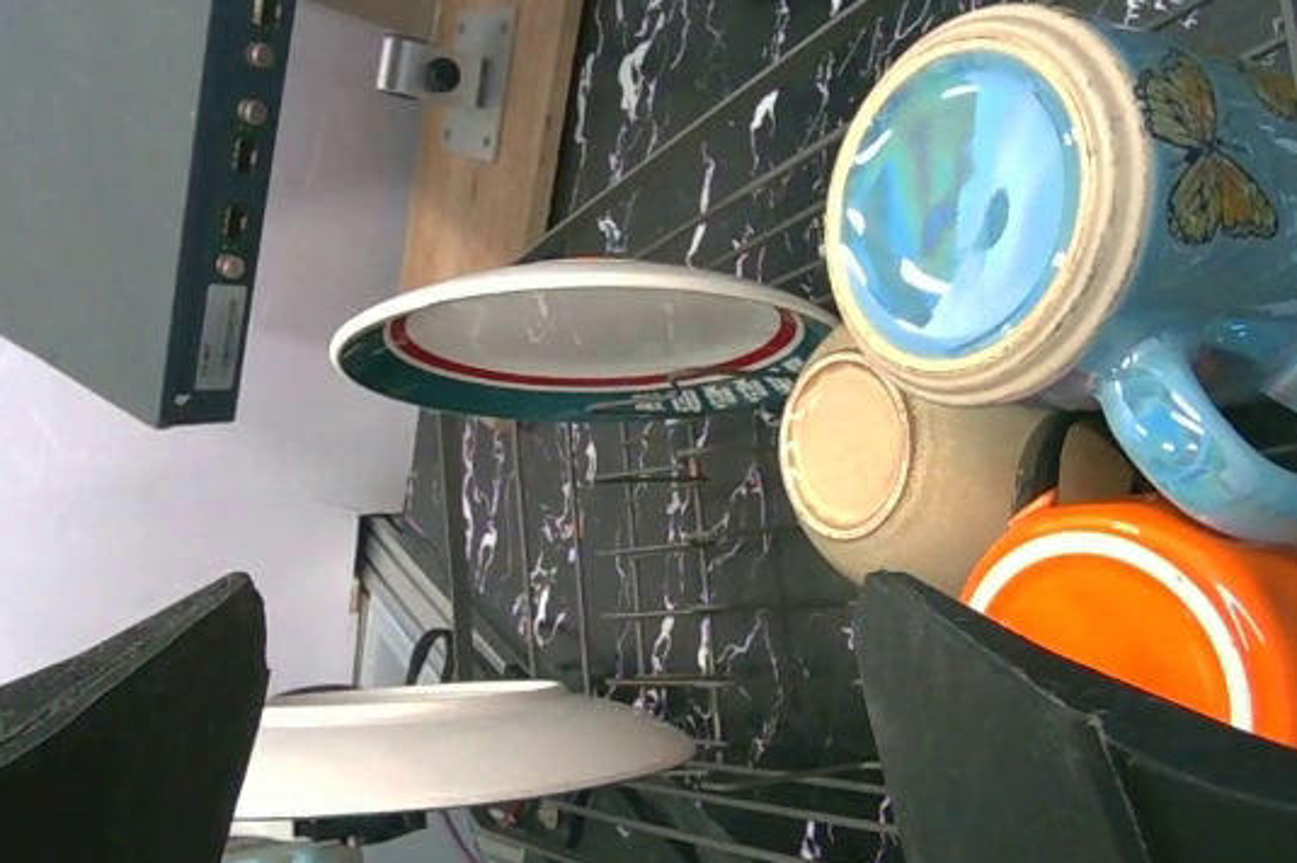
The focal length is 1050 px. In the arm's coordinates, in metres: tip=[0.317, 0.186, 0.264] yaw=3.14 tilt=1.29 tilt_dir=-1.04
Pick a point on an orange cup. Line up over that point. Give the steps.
Orange cup: pixel (1215, 621)
Where the gripper would land: (1122, 564)
Error right in the image ≈ 0.019 m
Error up in the image ≈ -0.011 m
Image right, in the arm's axes = (cos(yaw), sin(yaw)) = (cos(3.14), sin(3.14)) = (-1.000, 0.002)
Image up, in the arm's axes = (-sin(yaw), cos(yaw)) = (-0.002, -1.000)
Move = error right × image right + error up × image up = 0.019 × (-1.000, 0.002) + (-0.011) × (-0.002, -1.000) = (-0.019, 0.011) m
Goal = tip + move = (0.317, 0.186) + (-0.019, 0.011) = (0.298, 0.197) m
Length of the move = √((-0.019)² + 0.011²) = 0.022 m
Lined up before moving (within 0.02 m)? 0.022 ≥ 0.02, so no
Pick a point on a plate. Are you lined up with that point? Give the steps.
Plate: pixel (437, 745)
Where the gripper would land: (1122, 564)
Error right in the image ≈ -0.149 m
Error up in the image ≈ -0.049 m
Image right, in the arm's axes = (cos(yaw), sin(yaw)) = (cos(3.14), sin(3.14)) = (-1.000, 0.002)
Image up, in the arm's axes = (-sin(yaw), cos(yaw)) = (-0.002, -1.000)
Move = error right × image right + error up × image up = -0.149 × (-1.000, 0.002) + (-0.049) × (-0.002, -1.000) = (0.149, 0.049) m
Goal = tip + move = (0.317, 0.186) + (0.149, 0.049) = (0.466, 0.235) m
Length of the move = √(0.149² + 0.049²) = 0.157 m
Lined up (within 0.02 m)? 0.157 ≥ 0.02, so no
